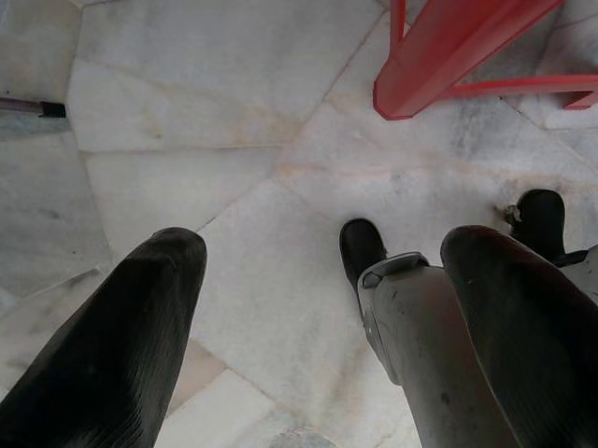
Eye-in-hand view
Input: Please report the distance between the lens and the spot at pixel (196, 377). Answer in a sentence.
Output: The depth at the spot at pixel (196, 377) is 67 cm.
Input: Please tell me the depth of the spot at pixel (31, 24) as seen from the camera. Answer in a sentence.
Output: In camera coordinates, the spot at pixel (31, 24) has a depth of 63 cm.
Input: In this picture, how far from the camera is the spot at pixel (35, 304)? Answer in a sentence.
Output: The photo places the spot at pixel (35, 304) at a depth of 68 cm.
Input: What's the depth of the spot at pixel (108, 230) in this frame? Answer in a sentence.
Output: The estimated depth of the spot at pixel (108, 230) from the camera is 66 cm.
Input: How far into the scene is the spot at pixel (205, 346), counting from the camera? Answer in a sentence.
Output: In camera coordinates, the spot at pixel (205, 346) has a depth of 67 cm.
